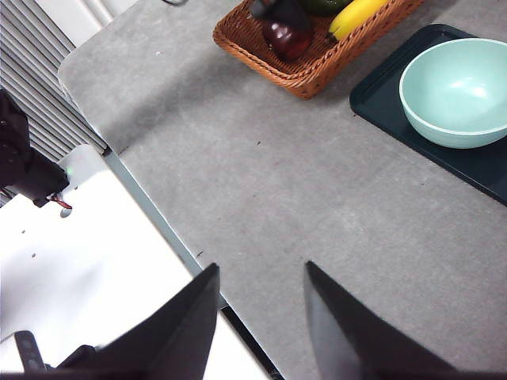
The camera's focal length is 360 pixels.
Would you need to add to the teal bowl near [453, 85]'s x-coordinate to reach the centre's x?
no

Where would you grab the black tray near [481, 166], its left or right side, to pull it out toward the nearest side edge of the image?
right

